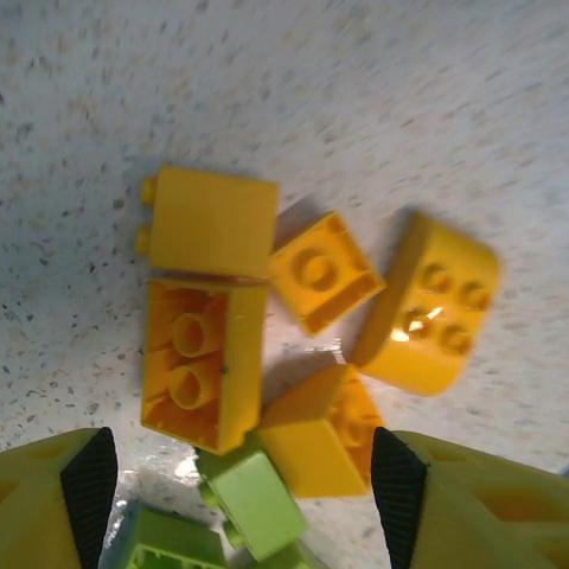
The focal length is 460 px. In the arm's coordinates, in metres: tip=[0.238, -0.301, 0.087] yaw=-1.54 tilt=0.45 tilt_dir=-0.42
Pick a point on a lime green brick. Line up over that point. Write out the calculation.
Lime green brick: pixel (256, 504)
Where the gripper would land: (217, 396)
Gap right in the picture ≈ 0.012 m
Gap up in the picture ≈ -0.035 m
Picture right, in the arm's axes = (cos(yaw), sin(yaw)) = (cos(-1.54), sin(-1.54)) = (0.031, -1.000)
Picture up, in the arm's axes = (-sin(yaw), cos(yaw)) = (1.000, 0.031)
Move = gap right × picture right + gap up × picture up = 0.012 × (0.031, -1.000) + (-0.035) × (1.000, 0.031) = (-0.035, -0.013) m
Goal = tip + move = (0.238, -0.301) + (-0.035, -0.013) = (0.203, -0.314) m
Length of the move = √((-0.035)² + (-0.013)²) = 0.037 m
Already lined up (within 0.02 m)? 0.037 ≥ 0.02, so no
